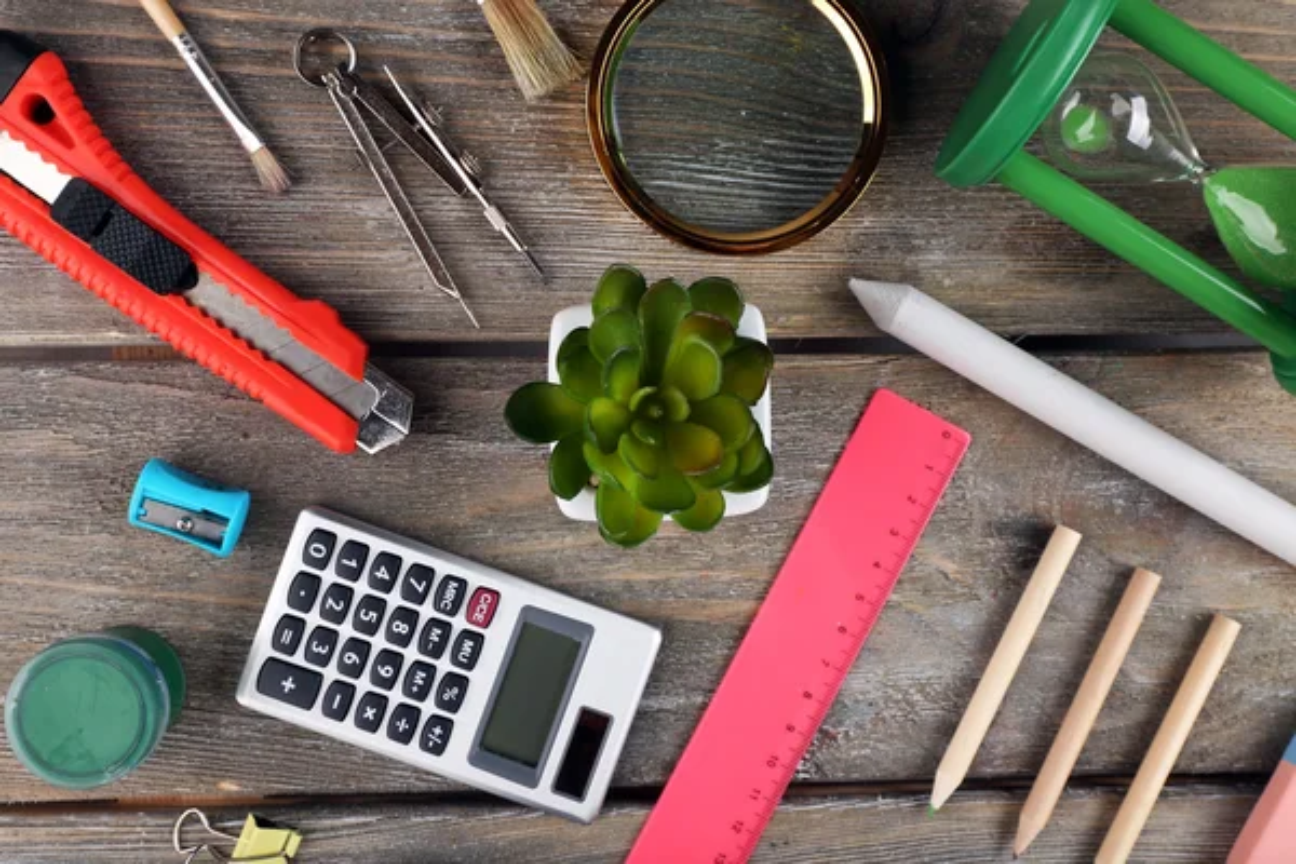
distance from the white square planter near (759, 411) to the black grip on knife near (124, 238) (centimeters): 17
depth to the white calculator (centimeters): 45
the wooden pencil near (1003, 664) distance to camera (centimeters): 46
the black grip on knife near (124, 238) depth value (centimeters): 42
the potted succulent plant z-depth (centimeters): 38
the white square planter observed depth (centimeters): 42
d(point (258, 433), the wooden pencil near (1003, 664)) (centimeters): 22
